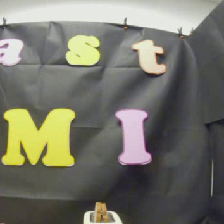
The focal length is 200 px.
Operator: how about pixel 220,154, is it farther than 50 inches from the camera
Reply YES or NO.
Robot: NO.
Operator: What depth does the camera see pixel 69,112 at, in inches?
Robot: 38.2 inches.
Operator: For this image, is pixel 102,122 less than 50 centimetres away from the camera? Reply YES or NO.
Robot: NO.
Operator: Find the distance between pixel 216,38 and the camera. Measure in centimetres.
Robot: 99.4 centimetres.
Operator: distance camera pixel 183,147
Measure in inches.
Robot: 38.7 inches.
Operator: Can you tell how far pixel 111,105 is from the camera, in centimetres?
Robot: 102.6 centimetres.
